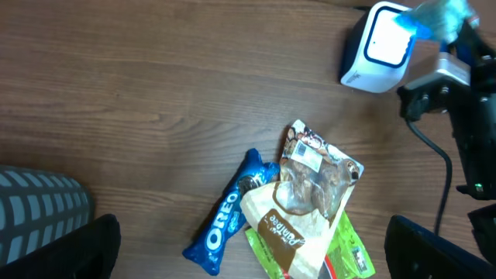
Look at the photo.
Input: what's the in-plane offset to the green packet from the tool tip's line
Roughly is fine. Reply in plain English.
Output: Move the gripper 158 millimetres to the right and 285 millimetres down.
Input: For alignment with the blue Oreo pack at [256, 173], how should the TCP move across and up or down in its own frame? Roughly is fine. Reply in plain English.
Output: Aligning the claw with the blue Oreo pack at [256, 173] in the end effector's frame takes 11 millimetres to the right and 145 millimetres down.
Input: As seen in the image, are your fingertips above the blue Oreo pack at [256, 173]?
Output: No.
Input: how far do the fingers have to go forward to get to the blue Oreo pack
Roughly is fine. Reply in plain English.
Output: About 255 millimetres, forward only.
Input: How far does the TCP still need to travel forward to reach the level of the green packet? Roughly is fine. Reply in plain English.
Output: 203 millimetres in the pointing direction.
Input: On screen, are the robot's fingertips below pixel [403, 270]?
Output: No.
